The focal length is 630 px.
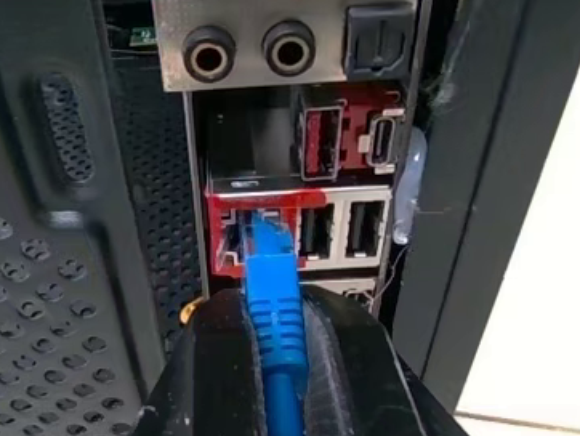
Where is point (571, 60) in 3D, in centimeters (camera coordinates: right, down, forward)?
(4.3, -2.4, 10.4)

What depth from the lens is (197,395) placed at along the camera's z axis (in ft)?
0.21

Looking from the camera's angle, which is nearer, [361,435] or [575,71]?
[361,435]

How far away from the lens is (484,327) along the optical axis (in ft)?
0.47

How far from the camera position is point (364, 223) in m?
0.12

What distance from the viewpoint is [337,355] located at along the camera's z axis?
2.81 inches

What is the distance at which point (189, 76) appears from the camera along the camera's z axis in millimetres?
97

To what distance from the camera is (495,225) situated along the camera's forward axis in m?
0.12

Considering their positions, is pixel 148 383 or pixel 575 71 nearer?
pixel 575 71

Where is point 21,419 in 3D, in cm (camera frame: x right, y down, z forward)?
(-6.2, 4.7, 13.8)

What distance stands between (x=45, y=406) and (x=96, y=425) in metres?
0.01

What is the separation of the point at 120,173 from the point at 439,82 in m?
0.05

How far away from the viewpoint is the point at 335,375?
0.227 feet

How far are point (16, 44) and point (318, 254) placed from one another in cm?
6.6

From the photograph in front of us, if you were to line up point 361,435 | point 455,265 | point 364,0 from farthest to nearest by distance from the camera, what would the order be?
point 455,265
point 364,0
point 361,435

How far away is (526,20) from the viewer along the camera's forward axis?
0.330 ft

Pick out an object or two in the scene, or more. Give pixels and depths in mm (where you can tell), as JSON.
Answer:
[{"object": "cable", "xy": [274, 331]}, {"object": "port", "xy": [233, 239], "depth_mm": 118}]
